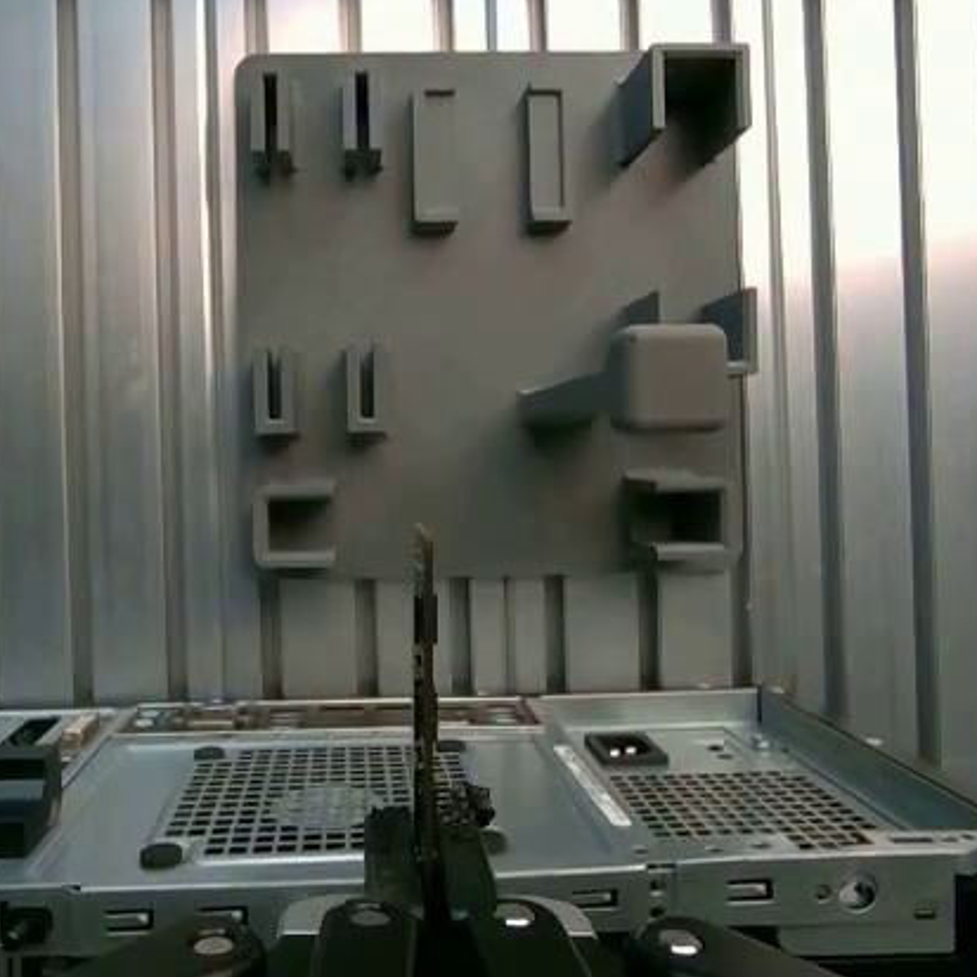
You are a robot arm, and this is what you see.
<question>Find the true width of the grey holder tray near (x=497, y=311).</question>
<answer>Approximately 20 centimeters</answer>
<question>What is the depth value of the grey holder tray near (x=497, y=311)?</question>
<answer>Approximately 38 centimeters</answer>
